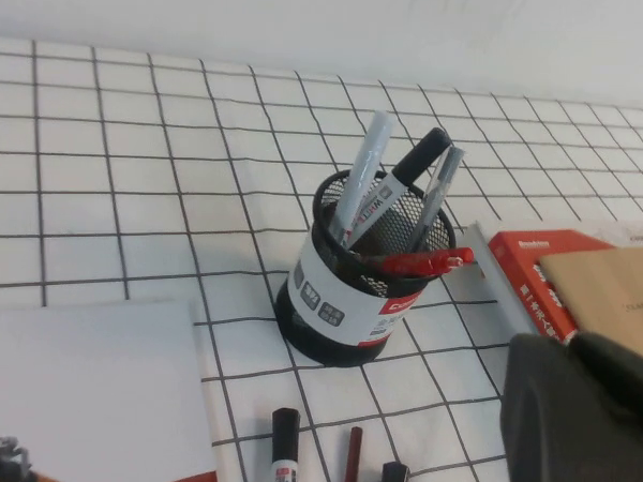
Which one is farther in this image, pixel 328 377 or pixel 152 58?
pixel 152 58

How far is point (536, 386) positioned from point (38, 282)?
0.371 m

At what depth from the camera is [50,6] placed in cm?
54.0

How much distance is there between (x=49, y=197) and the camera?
451 millimetres

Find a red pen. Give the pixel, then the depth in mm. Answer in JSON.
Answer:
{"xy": [424, 260], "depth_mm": 366}

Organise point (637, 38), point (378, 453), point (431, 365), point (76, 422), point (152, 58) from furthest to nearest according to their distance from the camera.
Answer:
point (637, 38) > point (152, 58) > point (431, 365) > point (378, 453) > point (76, 422)

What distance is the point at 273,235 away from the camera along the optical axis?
1.612 ft

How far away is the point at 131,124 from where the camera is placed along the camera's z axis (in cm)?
52.9

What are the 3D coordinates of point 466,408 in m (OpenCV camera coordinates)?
(0.096, 0.111, 0.434)

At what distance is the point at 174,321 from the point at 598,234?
34.9cm

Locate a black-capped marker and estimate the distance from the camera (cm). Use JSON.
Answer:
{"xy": [419, 156], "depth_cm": 39.5}

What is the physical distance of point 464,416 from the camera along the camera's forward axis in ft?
1.408

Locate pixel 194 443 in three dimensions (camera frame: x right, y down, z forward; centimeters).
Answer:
(-7.0, 11.2, 35.8)

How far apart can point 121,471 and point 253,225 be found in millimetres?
210

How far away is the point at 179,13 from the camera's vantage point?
0.577 m

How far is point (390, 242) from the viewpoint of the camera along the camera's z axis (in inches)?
16.37

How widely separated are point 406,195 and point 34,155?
27.2 cm

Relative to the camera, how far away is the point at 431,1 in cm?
64.2

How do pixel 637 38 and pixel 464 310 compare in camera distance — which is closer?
pixel 464 310
